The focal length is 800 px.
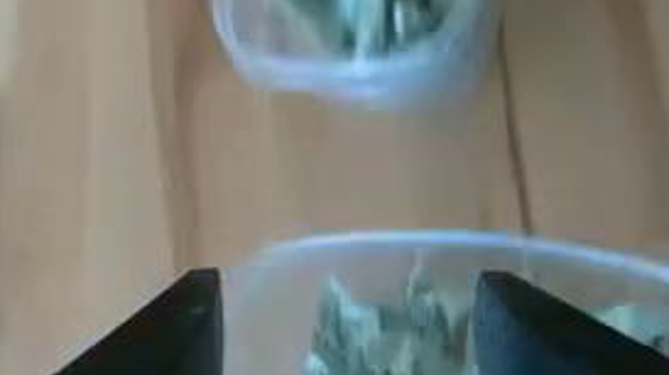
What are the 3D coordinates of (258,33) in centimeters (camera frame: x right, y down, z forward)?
(-2.4, -4.7, 24.1)

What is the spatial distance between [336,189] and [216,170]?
5.1 centimetres

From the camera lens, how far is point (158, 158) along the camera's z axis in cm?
31.1

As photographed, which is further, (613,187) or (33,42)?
(33,42)

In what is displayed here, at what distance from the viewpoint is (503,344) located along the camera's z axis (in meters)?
0.097

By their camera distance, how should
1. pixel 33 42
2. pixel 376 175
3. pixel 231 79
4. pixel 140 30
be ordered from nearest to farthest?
1. pixel 376 175
2. pixel 231 79
3. pixel 140 30
4. pixel 33 42

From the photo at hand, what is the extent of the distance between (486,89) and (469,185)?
0.106ft

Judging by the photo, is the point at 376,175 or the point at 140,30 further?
the point at 140,30

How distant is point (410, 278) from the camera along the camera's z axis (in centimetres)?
25.8

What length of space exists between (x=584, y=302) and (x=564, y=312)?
152 millimetres

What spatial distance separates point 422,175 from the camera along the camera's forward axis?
0.869 ft

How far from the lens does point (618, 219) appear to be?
23.8cm

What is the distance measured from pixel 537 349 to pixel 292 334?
0.624 ft

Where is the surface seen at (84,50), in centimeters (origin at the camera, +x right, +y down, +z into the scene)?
(-11.0, -6.0, 34.0)

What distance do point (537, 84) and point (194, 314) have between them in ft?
0.629

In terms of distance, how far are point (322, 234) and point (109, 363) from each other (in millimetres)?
200

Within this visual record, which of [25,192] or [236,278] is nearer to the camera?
[236,278]

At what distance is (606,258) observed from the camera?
0.236 metres

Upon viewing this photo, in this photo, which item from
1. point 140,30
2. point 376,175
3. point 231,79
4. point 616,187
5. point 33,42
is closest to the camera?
point 616,187

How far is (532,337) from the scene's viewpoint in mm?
88

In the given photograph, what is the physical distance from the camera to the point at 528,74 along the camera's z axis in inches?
10.18

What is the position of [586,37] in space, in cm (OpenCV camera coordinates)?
(7.9, -4.7, 25.4)

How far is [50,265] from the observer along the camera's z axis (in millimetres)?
320
